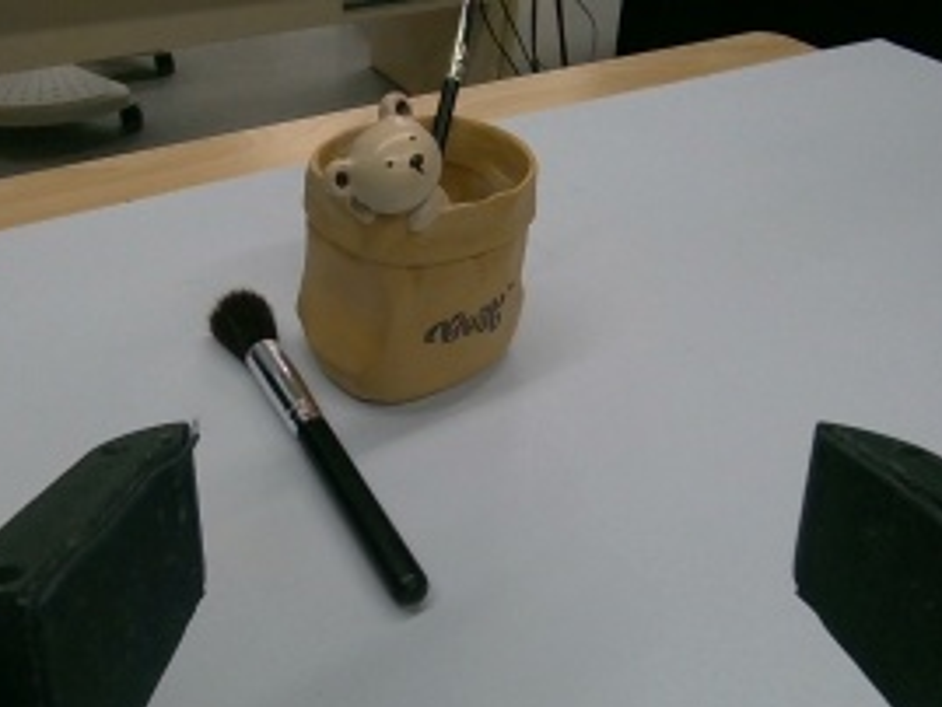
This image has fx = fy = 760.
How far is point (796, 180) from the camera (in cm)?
42.3
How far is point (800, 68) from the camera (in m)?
0.551
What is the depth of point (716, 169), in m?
0.428
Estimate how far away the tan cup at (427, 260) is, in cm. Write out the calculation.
Physical span ≈ 7.3 cm
Edge pixels: (305, 254), (518, 266)
Span in pixels = √((518 - 305)² + (266 - 254)²) = 213 px
Distance from the camera = focal length · physical span / span in pixels = 760 · 7.3 / 213 = 26.0 cm
